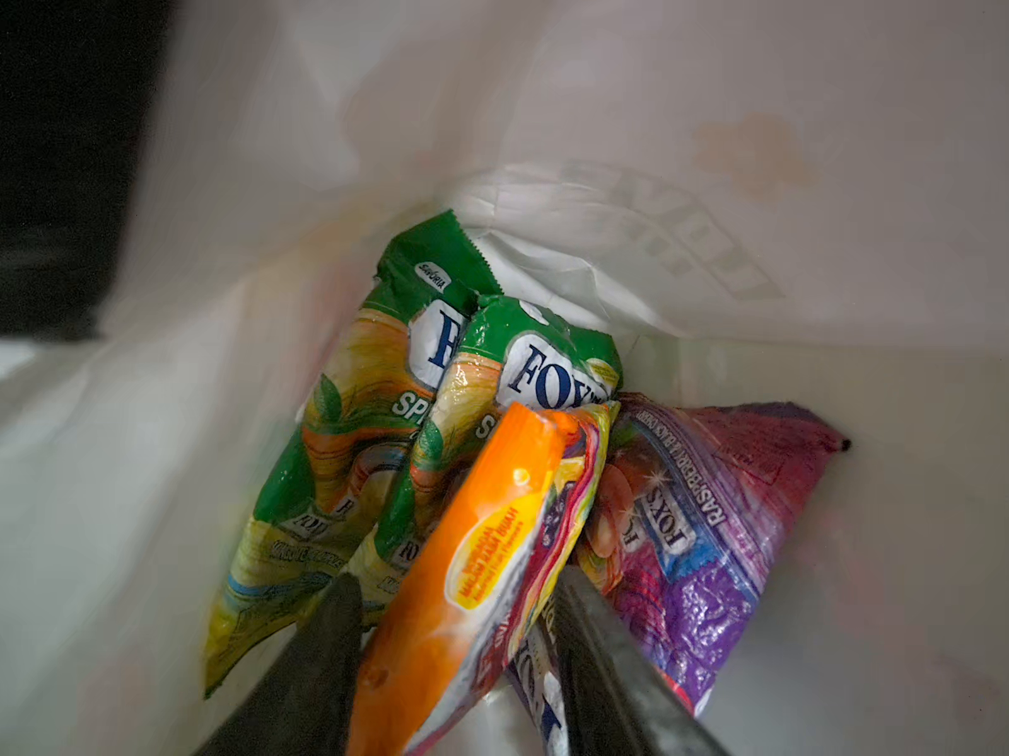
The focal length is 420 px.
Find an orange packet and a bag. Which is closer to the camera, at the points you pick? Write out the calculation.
Orange packet: at (420, 668), depth ≈ 8.0 cm
Bag: at (533, 360), depth ≈ 16.7 cm
Comparison: 8.0 < 16.7
Closer: orange packet
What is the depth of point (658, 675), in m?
0.07
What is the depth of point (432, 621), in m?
0.08
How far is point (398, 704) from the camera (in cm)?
7.9
